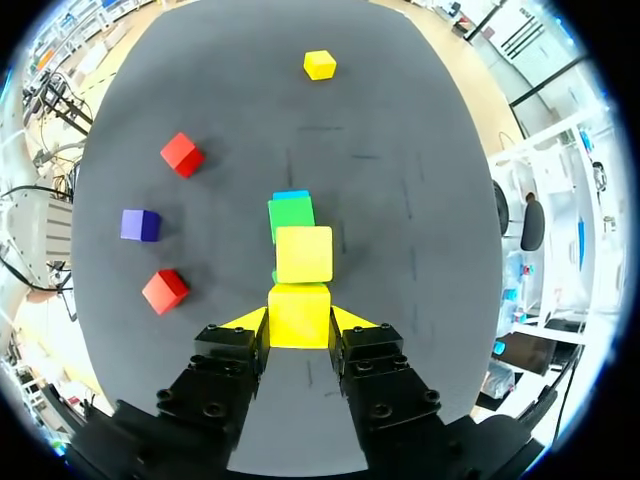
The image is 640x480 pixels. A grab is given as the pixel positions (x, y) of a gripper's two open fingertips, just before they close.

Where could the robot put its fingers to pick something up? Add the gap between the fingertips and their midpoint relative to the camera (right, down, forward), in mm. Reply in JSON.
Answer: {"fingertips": [[163, 263], [180, 314]], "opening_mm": 54, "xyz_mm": [-134, 56, 173]}

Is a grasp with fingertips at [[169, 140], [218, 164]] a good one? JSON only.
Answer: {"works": true}

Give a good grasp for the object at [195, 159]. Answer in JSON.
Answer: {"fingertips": [[170, 176], [201, 142]]}

